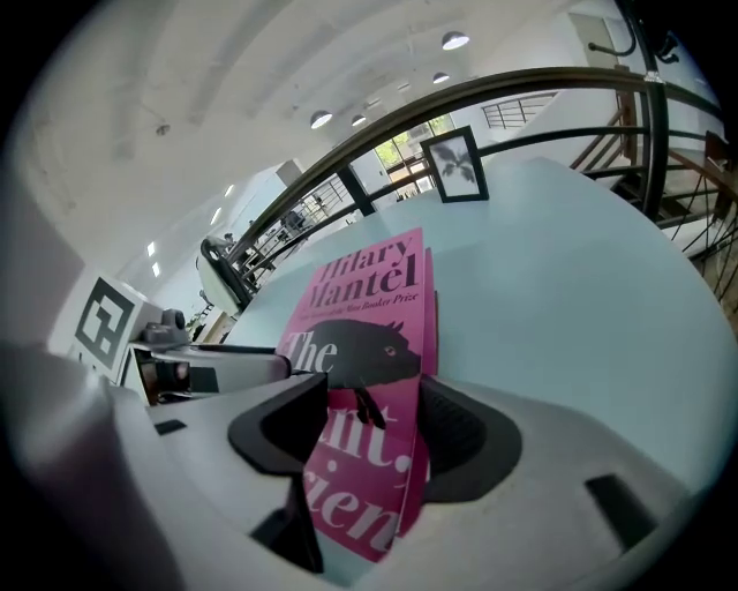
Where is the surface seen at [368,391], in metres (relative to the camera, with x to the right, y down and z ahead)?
(-0.002, 0.067, 0.104)

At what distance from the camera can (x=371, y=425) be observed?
9.4 cm

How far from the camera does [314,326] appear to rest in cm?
15.2

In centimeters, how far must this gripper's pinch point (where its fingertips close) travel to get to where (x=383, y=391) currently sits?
2.0

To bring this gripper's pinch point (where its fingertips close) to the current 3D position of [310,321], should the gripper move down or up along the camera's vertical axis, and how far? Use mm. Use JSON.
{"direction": "up", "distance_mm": 23}

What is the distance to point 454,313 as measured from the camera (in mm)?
187

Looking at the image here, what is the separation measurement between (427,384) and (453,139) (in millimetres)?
392

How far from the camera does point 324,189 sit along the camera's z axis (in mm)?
5437

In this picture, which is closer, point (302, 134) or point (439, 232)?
point (439, 232)

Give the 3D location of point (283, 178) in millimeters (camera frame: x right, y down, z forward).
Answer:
(-2893, -3633, 4718)

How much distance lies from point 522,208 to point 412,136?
754.3 cm

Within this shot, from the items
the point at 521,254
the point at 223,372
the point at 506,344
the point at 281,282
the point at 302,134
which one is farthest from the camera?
the point at 302,134

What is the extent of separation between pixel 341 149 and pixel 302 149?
5.79 meters

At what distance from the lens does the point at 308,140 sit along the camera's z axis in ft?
14.41

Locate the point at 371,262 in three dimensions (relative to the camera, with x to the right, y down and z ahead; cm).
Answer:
(0.0, -2.6, 16.2)

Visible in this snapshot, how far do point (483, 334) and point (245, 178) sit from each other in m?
4.88

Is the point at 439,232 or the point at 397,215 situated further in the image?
the point at 397,215

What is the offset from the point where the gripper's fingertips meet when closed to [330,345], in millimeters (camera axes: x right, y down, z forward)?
(-26, -8, 27)

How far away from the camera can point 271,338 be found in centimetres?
37.8

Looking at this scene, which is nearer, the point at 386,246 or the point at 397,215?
the point at 386,246

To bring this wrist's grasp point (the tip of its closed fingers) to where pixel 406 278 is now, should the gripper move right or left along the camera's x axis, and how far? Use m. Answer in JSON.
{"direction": "right", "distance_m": 0.035}

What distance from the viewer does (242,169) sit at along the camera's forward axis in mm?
2884

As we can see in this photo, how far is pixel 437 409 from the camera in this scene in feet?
0.25

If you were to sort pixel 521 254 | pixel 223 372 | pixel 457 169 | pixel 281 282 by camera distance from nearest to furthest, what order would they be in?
pixel 223 372, pixel 521 254, pixel 457 169, pixel 281 282

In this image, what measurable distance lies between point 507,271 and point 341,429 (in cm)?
23.7

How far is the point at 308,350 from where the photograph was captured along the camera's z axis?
141mm

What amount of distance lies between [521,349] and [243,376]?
23.2cm
